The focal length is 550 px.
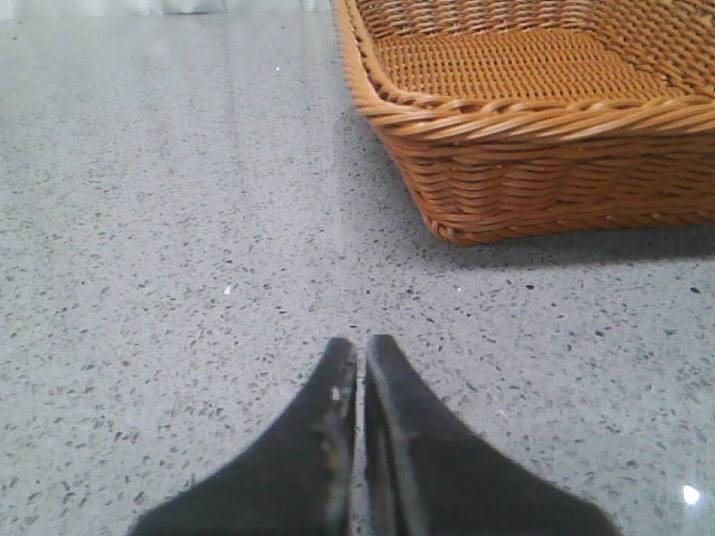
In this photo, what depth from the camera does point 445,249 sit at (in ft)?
0.749

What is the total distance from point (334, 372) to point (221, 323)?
0.368 ft

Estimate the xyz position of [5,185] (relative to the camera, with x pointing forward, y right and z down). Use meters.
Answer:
(0.283, -0.179, -0.030)

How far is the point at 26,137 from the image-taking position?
0.332 metres

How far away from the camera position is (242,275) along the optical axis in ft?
0.715

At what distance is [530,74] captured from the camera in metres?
0.374

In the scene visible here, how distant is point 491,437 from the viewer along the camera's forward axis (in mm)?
156

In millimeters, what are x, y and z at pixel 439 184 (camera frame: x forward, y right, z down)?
(200, 30, -22)

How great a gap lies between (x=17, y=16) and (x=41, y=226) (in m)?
0.459

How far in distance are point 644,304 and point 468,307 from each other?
0.205ft

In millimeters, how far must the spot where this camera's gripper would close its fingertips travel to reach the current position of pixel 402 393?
33

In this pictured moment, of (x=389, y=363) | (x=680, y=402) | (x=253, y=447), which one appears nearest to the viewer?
(x=253, y=447)

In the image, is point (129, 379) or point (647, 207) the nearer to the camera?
point (129, 379)

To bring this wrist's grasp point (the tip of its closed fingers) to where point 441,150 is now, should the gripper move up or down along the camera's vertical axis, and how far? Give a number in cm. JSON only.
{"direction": "up", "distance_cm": 6.4}

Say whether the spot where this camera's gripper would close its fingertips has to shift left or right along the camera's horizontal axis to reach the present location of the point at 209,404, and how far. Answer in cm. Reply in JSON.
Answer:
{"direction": "left", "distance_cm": 4.4}

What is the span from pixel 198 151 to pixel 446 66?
186 millimetres

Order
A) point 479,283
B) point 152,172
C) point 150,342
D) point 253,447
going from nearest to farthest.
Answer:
point 253,447 → point 150,342 → point 479,283 → point 152,172

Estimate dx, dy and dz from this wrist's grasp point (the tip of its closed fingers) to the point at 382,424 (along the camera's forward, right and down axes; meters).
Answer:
(-0.036, 0.004, -0.007)

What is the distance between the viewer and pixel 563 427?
15.8 centimetres

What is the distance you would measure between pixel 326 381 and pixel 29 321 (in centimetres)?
15.8

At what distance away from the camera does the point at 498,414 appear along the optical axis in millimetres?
162

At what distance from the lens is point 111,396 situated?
0.560 ft

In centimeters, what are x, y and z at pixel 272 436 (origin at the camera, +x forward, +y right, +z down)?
(7.3, -1.1, 2.5)

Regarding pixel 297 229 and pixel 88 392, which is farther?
pixel 297 229

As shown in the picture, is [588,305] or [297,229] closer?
[588,305]

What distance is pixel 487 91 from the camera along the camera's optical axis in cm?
35.0

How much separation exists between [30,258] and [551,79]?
1.029ft
